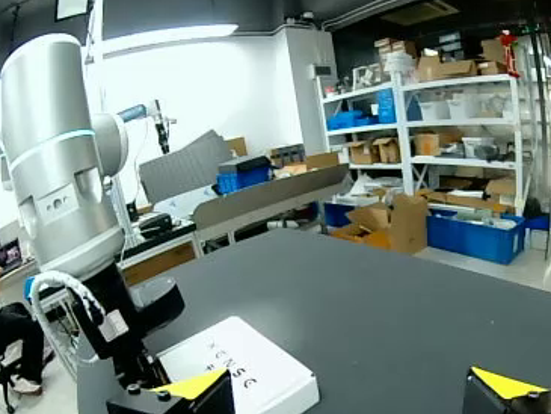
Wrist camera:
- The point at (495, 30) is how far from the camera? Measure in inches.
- 116.3 inches or so.
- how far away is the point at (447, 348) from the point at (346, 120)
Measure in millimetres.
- About 3572 millimetres.
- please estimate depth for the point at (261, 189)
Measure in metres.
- Maybe 2.177 metres.
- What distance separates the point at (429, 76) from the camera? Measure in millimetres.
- Its depth is about 2484 millimetres.
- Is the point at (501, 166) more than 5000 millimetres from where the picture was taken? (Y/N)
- N
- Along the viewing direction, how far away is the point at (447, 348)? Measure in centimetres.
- Its depth is about 32.4 centimetres.
